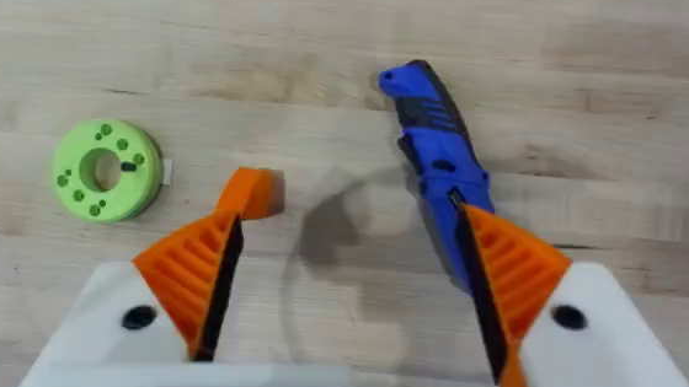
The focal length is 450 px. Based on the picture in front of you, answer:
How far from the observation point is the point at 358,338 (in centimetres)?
38.7

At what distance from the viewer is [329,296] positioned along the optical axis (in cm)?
38.9

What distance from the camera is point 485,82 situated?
38.8 centimetres

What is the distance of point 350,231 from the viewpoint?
0.389 m

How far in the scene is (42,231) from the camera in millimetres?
401

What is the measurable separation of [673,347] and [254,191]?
1.210ft

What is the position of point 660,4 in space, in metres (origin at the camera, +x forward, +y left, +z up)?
(0.384, -0.268, 0.161)

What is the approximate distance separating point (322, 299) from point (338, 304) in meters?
0.014

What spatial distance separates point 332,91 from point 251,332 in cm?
22.2

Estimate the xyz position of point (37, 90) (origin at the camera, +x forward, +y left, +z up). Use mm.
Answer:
(405, 277, 93)

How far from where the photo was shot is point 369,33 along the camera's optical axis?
0.394m

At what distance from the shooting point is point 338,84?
15.49 inches

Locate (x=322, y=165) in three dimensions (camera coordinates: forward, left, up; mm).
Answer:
(392, 19, 25)

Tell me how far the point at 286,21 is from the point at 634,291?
0.377 m

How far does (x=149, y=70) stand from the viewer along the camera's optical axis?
1.316 ft

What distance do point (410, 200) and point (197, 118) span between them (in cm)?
20.1

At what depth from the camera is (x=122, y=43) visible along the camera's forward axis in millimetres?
403

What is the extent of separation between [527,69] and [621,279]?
0.195m
